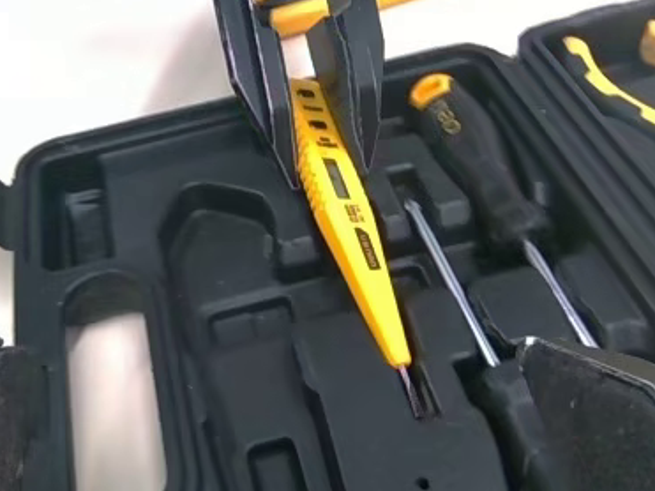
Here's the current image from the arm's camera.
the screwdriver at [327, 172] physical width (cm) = 1.6
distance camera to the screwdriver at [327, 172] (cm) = 23.3
